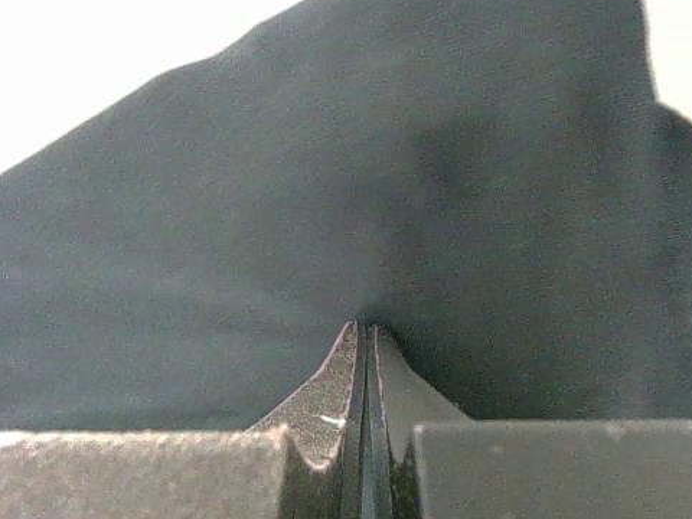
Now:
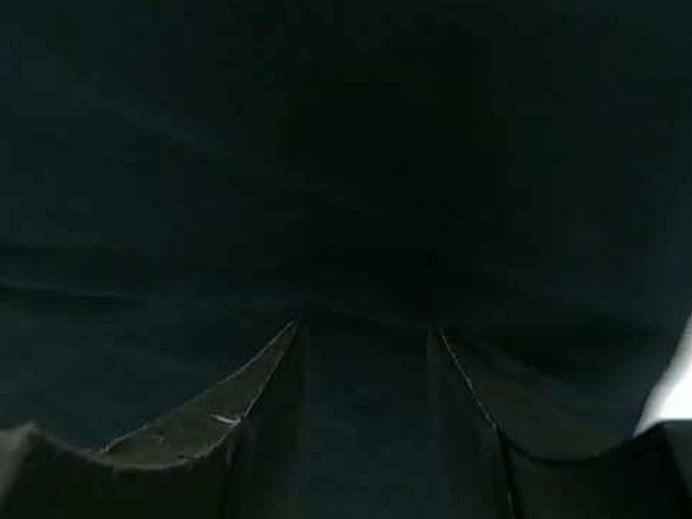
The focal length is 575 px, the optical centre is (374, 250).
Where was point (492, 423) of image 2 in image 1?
on the gripper
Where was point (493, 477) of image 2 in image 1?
on the gripper
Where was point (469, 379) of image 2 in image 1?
on the gripper
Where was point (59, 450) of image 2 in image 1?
on the gripper
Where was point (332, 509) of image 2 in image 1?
out of view
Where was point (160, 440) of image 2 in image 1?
on the gripper
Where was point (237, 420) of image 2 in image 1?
on the gripper
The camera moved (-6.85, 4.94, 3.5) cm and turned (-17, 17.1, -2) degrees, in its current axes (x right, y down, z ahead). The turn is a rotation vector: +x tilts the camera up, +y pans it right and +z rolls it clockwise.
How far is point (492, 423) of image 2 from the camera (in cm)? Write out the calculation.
Same point in image 1: it moves with the camera, so can't triangulate
Estimated depth: about 8.3 cm
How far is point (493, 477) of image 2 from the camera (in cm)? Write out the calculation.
Same point in image 1: it moves with the camera, so can't triangulate
Estimated depth: about 7.3 cm
